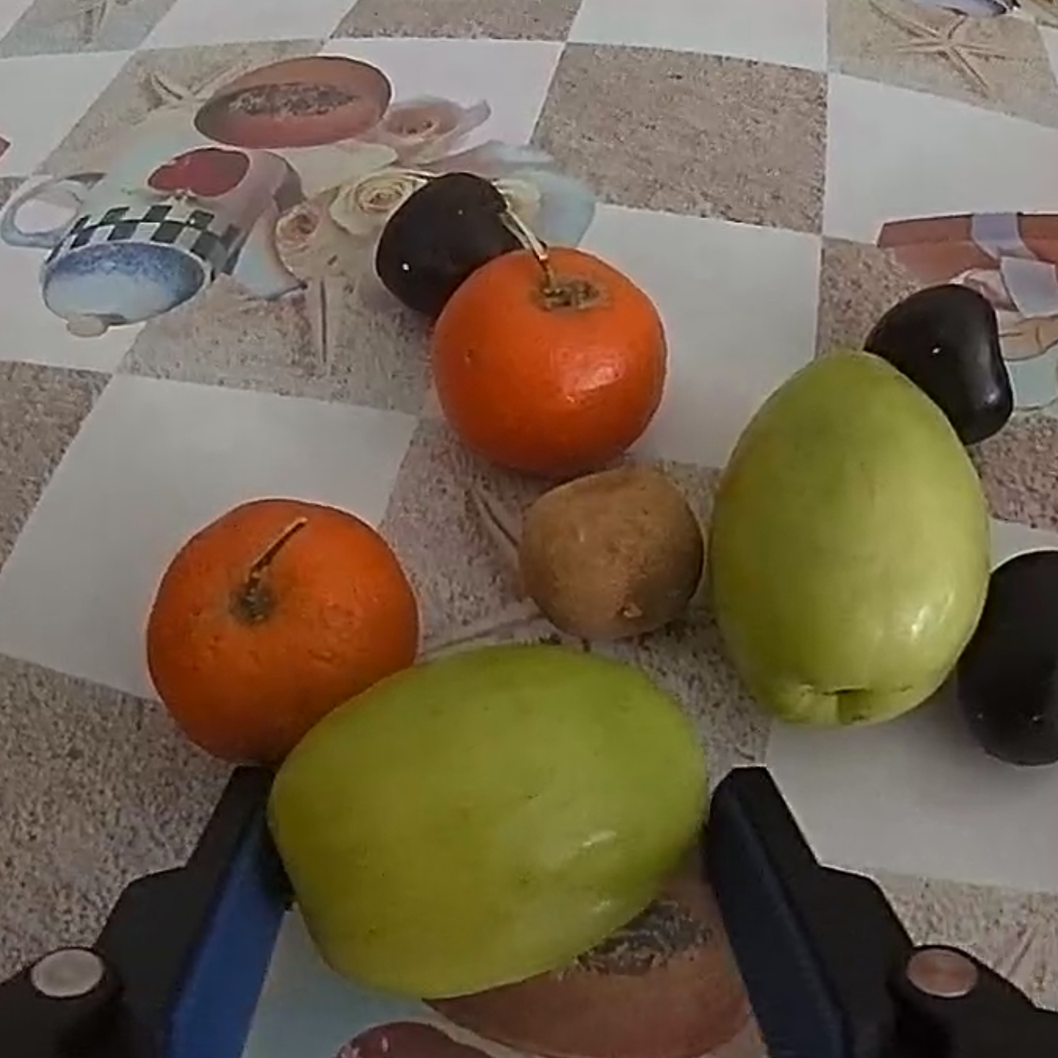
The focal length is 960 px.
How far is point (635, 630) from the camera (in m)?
0.133
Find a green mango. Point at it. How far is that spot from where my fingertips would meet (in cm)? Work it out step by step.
Where the fingertips would meet: at (499, 809), depth ≈ 12.9 cm
Green mango: at (491, 818), depth ≈ 9.5 cm
Ahead = object depth − fingertip depth = 9.5 − 12.9 = -3.4 cm
Right of the fingertips ≈ -0.1 cm
Down from the fingertips ≈ -0.9 cm
Distance = √(ahead² + right² + down²) = √((-3.4)² + (-0.1)² + (-0.9)²) = 3.5 cm
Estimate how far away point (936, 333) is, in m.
0.140
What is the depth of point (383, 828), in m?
0.096
